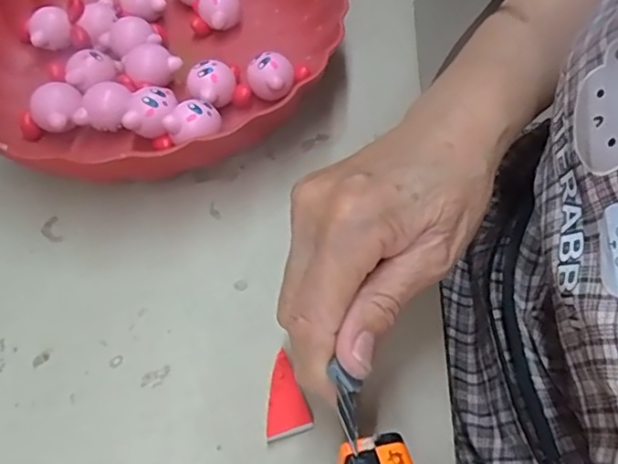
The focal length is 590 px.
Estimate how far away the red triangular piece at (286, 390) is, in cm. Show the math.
Edges: (280, 349), (308, 429)
Real size: about 3.6 cm
Size in pixels = sqrt((308 - 280)^2 + (429 - 349)^2) = 85 px
Distance = focal length * real size / size in pixels = 590 * 3.6 / 85 = 25.0 cm
